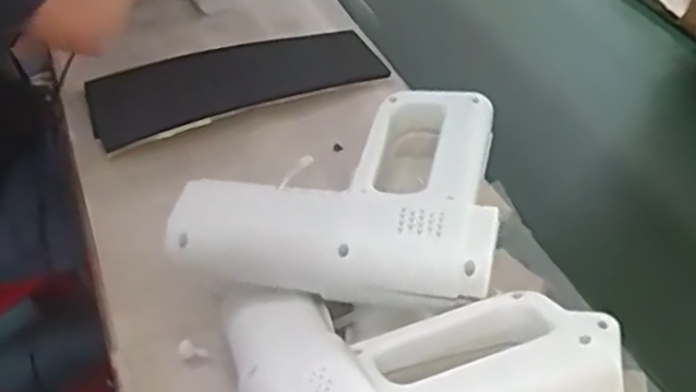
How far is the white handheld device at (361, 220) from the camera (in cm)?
52.4
